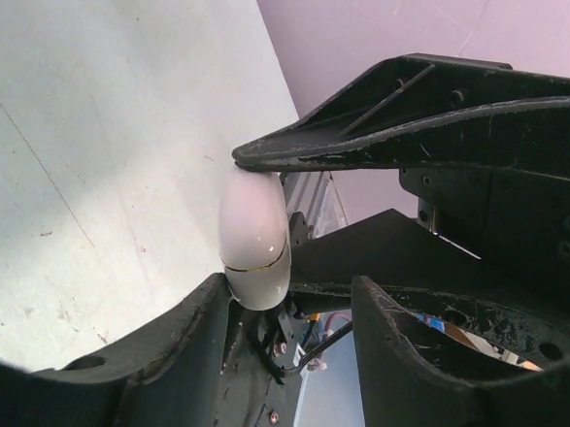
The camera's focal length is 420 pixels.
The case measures 0.023 m across.
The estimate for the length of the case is 0.047 m.
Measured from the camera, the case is 0.130 m away.
